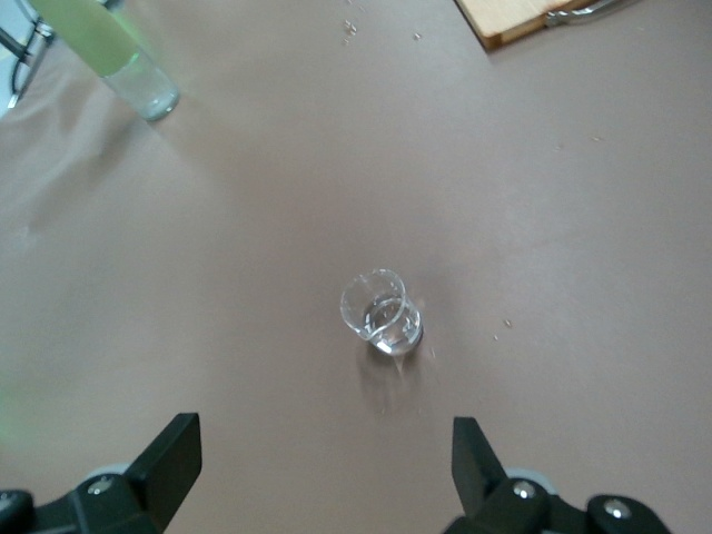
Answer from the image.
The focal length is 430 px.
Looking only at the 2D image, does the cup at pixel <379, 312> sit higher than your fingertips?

yes

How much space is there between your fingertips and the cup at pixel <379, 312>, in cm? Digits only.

19.1

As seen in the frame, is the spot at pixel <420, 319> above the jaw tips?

yes

